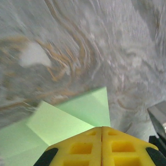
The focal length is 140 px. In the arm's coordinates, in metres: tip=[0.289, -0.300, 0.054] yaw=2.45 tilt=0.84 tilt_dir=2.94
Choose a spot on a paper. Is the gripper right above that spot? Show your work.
Paper: pixel (76, 114)
Spot straight below the gripper: (71, 120)
Offset right in the image ≈ 0.007 m
Offset up in the image ≈ 0.003 m
Image right, in the arm's axes = (cos(yaw), sin(yaw)) = (cos(2.45), sin(2.45)) = (-0.770, 0.638)
Image up, in the arm's axes = (-sin(yaw), cos(yaw)) = (-0.638, -0.770)
Move = offset right × image right + offset up × image up = 0.007 × (-0.770, 0.638) + 0.003 × (-0.638, -0.770) = (-0.007, 0.002) m
Goal = tip + move = (0.289, -0.300) + (-0.007, 0.002) = (0.282, -0.298) m
Distance to move = √((-0.007)² + 0.002²) = 0.007 m
Lined up (within 0.02 m)? 0.007 < 0.02, so yes
